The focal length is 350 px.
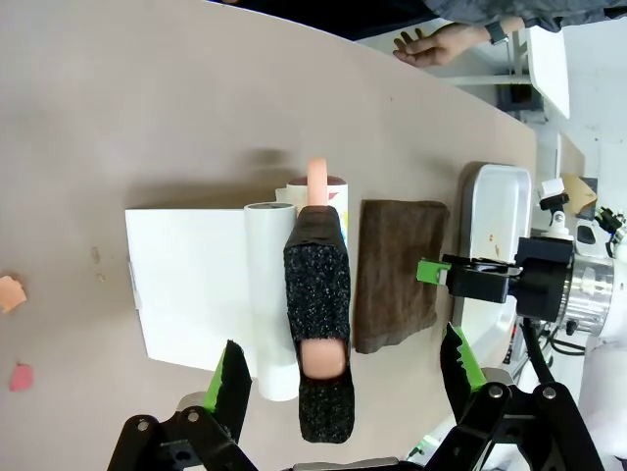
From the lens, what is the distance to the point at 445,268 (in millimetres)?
340

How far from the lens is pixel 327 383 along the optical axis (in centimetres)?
11.8

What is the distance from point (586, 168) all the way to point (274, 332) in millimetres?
3846

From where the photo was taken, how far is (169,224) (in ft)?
0.625

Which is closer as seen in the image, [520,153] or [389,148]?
[389,148]

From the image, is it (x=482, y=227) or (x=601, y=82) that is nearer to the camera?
(x=482, y=227)

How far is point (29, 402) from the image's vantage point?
16.4 cm

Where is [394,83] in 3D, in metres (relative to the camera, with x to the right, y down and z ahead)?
(0.079, -0.181, 0.341)

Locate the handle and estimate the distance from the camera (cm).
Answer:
(319, 293), 10.8 cm

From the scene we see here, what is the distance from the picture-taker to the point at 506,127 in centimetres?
58.6

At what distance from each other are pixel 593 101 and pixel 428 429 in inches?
144.79

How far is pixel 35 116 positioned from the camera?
0.472 feet

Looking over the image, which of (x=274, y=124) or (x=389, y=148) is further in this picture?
(x=389, y=148)

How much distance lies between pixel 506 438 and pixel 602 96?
3942 millimetres

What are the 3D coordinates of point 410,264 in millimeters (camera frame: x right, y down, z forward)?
(107, 12, 407)

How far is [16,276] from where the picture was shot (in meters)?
0.154

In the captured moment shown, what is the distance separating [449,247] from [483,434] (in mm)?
438

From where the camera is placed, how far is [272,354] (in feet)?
0.590
